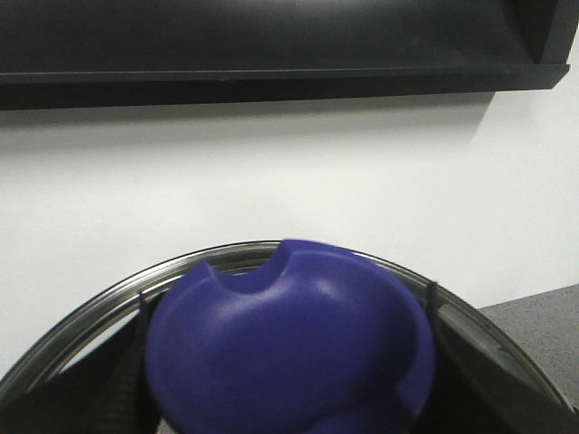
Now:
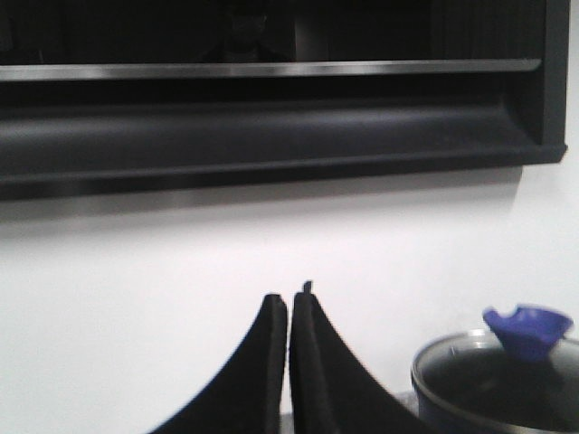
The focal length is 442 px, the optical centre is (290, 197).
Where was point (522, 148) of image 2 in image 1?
[513, 67]
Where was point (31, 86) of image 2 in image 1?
out of view
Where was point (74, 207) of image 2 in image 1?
out of view
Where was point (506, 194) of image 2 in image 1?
[469, 119]
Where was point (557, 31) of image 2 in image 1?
out of view
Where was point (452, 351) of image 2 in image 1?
hidden
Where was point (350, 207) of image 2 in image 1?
[267, 133]
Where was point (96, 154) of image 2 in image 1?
out of view
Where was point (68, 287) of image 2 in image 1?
out of view
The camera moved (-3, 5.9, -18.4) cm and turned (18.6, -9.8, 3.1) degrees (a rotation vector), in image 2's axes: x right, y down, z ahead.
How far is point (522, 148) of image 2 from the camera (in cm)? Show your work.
Match in image 1: (513, 67)
Lens distortion: small
Corrected for the turn = (513, 67) rotated by (-18.6, 9.8, -3.1) degrees = (600, 194)
Parallax in x = 600 − 522 = 78 px
Pixels from centre = 600 − 290 = 310 px
Depth = (focal length × move right − pixels from centre × move ahead) ÷ parallax = (442 × (-3) − 310 × (-18.4)) ÷ 78 = (-1326 − (-5704)) ÷ 78 = 4378 ÷ 78 = 56.1 cm
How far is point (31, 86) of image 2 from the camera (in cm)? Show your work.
Match in image 1: out of view, so can't triangulate
Estimated depth ≈ 45.2 cm
